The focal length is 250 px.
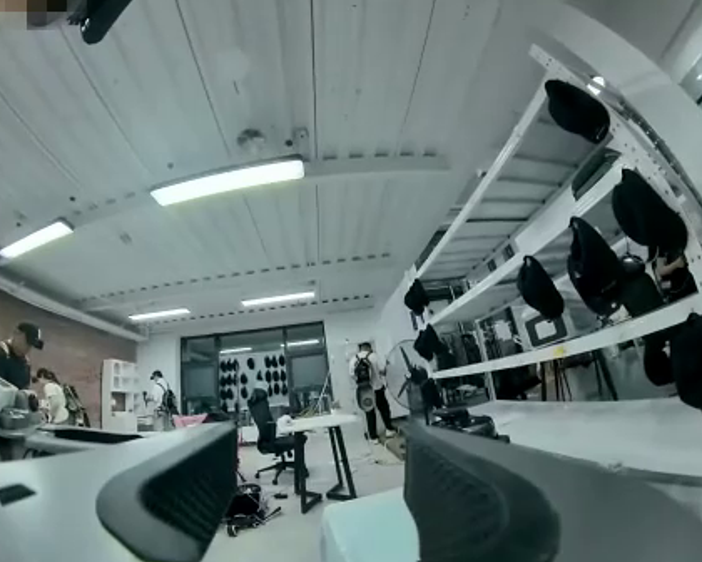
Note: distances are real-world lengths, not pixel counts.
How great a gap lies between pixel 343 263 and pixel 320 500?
3.204 metres

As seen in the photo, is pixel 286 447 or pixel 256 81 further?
pixel 286 447

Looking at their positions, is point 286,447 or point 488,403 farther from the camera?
point 286,447

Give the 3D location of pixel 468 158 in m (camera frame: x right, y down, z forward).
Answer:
(1.101, -1.141, 2.187)

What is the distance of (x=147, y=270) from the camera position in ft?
9.976

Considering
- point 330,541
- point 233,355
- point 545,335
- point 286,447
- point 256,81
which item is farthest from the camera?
point 233,355

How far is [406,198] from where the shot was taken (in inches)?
113.01

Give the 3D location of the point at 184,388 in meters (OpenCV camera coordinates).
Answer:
(-3.217, 2.076, 4.003)

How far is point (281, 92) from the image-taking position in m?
1.536

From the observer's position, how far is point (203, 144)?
1.711m

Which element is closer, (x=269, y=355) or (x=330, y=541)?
(x=330, y=541)

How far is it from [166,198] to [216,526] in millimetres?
2192

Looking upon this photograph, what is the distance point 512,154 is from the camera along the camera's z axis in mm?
1021

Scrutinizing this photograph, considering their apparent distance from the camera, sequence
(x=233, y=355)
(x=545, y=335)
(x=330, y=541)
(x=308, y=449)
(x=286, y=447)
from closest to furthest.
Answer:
1. (x=330, y=541)
2. (x=545, y=335)
3. (x=286, y=447)
4. (x=308, y=449)
5. (x=233, y=355)

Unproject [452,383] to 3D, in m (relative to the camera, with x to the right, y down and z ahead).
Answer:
(2.241, 2.181, 5.104)

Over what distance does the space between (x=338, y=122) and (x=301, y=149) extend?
382 mm

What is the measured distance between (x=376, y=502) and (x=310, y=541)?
120.6 cm

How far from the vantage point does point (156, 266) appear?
3027 millimetres

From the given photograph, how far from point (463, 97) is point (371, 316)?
13.280 feet

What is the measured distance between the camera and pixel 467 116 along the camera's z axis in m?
1.948

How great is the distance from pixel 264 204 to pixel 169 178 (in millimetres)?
981

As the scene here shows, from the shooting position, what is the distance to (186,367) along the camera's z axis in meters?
4.168

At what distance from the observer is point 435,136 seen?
213.6 centimetres
